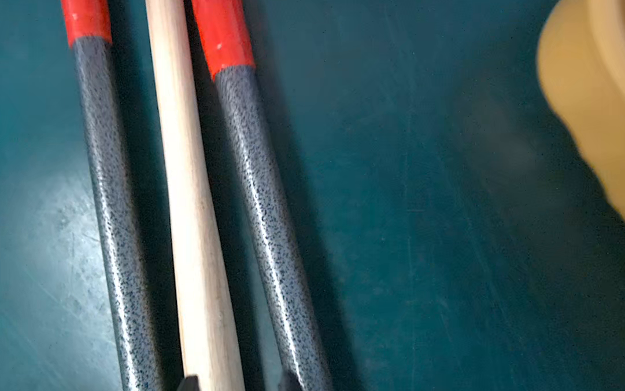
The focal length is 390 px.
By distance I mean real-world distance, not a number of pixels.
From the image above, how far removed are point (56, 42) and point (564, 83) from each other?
0.892 feet

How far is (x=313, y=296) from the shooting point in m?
0.213

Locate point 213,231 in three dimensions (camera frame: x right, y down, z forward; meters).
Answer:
(-0.054, 0.018, 0.200)

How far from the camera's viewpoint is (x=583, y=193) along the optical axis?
0.219 m

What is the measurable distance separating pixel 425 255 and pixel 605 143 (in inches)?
3.21

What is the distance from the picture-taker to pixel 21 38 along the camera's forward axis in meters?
0.221

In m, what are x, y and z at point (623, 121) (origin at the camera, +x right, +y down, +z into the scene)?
(0.108, -0.025, 0.167)

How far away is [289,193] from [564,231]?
132 mm

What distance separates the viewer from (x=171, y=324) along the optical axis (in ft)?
0.688

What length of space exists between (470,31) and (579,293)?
0.130m

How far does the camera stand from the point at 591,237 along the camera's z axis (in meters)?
0.218

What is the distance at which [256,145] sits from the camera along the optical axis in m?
0.202

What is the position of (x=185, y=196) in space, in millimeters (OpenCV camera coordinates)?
(-67, 0, 196)

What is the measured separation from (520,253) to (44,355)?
267mm

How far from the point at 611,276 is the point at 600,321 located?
0.066 ft

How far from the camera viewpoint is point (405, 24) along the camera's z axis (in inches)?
8.84

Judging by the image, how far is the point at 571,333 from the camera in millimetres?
214

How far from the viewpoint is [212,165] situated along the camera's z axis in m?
0.217
